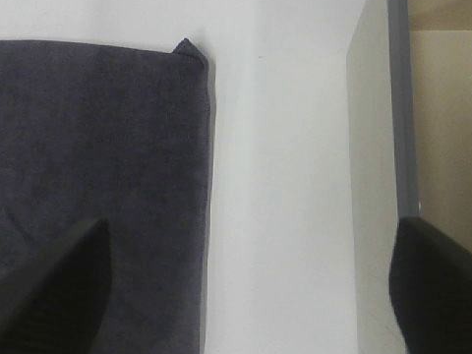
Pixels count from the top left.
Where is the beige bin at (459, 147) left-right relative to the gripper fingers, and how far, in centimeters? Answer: 16.9 right
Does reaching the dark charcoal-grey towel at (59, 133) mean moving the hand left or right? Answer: left
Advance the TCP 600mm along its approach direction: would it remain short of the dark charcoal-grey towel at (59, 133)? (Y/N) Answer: N
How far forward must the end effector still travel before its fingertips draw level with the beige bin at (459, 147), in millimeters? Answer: 252
